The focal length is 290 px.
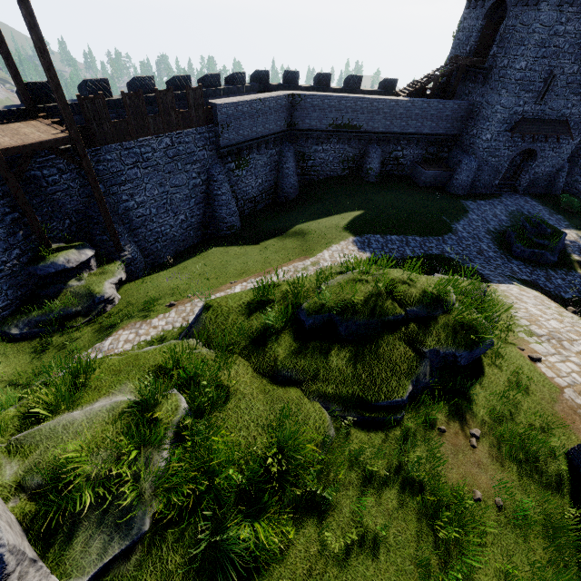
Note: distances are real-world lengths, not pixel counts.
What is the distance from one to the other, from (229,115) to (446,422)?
21.1 m

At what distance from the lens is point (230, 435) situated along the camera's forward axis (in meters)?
5.46

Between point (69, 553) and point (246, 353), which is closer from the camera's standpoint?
point (69, 553)

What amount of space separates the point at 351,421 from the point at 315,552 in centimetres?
214

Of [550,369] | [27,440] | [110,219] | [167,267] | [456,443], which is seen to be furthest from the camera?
[167,267]

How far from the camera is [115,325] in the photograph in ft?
44.9

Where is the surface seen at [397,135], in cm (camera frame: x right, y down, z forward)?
(991, -1438, 2698)

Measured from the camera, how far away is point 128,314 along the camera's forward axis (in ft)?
45.5

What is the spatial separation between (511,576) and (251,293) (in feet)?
25.1

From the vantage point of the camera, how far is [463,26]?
88.1 ft

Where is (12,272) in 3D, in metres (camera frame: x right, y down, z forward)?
(-12.21, -0.78, 12.75)

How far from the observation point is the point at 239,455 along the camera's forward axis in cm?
518

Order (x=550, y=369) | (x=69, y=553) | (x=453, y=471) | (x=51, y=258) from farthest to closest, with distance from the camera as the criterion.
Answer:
(x=51, y=258), (x=550, y=369), (x=453, y=471), (x=69, y=553)

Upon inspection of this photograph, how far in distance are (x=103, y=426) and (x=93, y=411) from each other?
0.45m

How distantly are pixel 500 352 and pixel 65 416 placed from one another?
33.9 ft

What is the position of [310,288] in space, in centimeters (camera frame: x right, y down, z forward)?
(59, -7, 876)

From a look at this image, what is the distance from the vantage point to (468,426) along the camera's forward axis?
6465 mm

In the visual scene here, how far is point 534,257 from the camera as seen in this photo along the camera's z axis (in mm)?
18922

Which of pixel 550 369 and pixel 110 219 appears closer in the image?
pixel 550 369

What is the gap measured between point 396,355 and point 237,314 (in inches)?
164

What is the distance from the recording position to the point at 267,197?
90.6 feet

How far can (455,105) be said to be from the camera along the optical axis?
85.1 ft

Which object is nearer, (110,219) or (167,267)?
(110,219)
